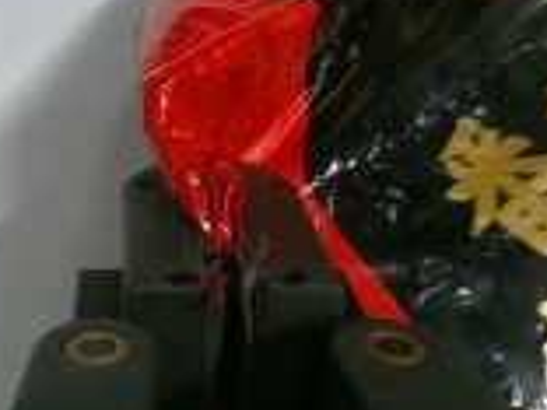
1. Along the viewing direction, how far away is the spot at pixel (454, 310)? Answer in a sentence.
The spot at pixel (454, 310) is at a depth of 9.8 centimetres.
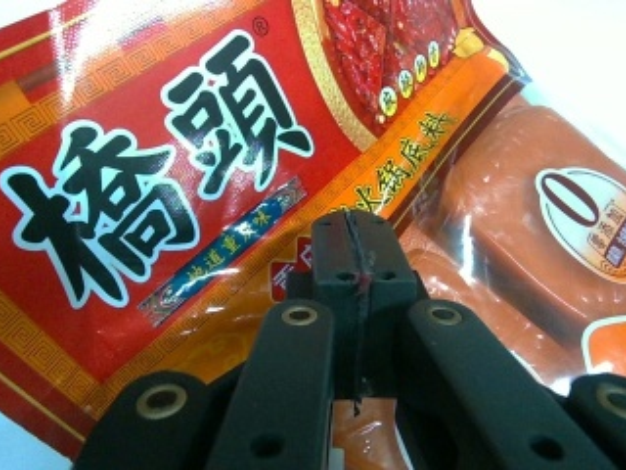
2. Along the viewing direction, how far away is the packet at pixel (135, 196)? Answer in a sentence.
The packet at pixel (135, 196) is at a depth of 10.3 centimetres.
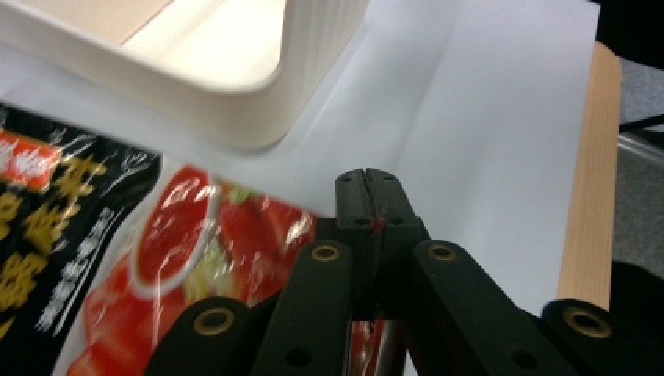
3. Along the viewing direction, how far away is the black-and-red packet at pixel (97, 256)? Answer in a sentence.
The black-and-red packet at pixel (97, 256) is at a depth of 11.2 centimetres.
